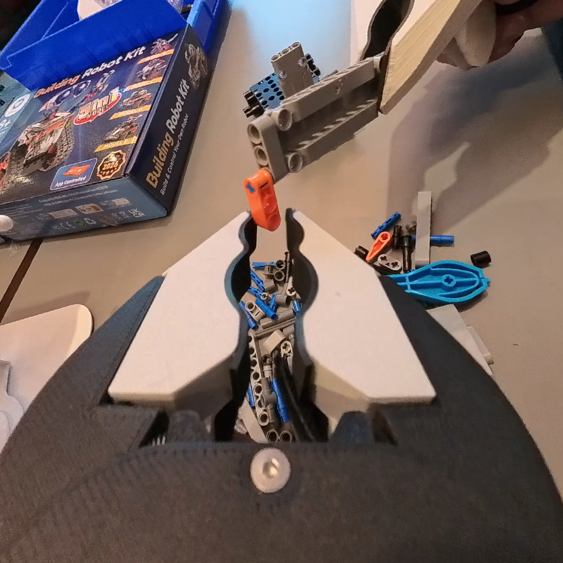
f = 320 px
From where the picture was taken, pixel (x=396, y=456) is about 5.5 cm away.
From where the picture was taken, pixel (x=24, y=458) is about 5.7 cm away.
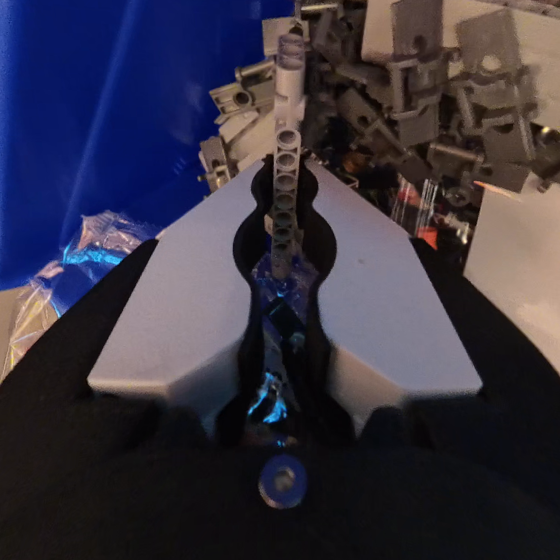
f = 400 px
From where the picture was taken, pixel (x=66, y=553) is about 5.1 cm away.
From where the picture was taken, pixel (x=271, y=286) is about 13.6 cm away.
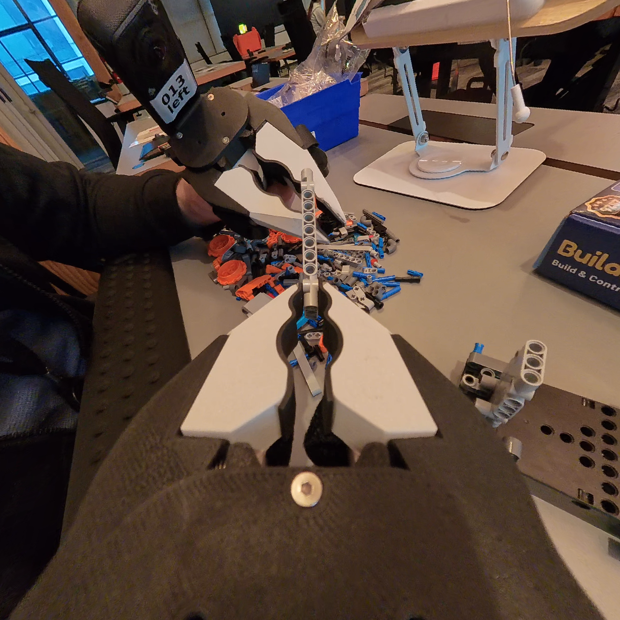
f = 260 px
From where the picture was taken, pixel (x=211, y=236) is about 38.2 cm away.
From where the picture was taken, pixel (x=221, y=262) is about 35.0 cm away.
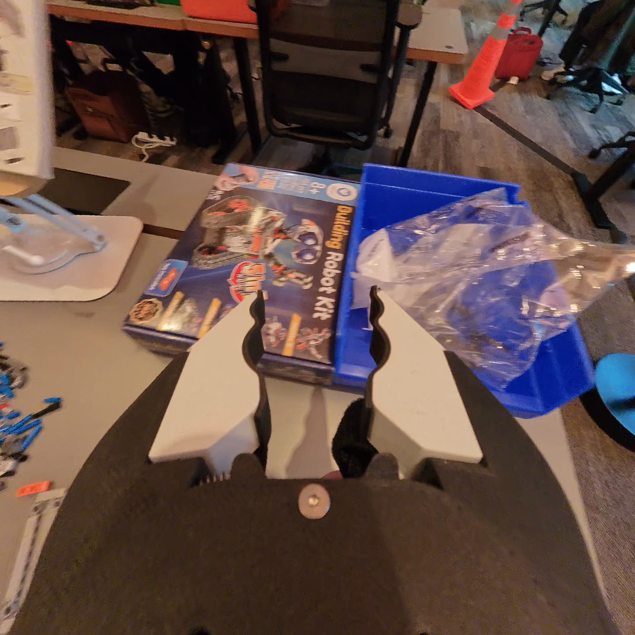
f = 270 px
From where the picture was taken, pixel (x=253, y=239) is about 34.3 cm away.
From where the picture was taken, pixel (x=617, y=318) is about 123.5 cm away.
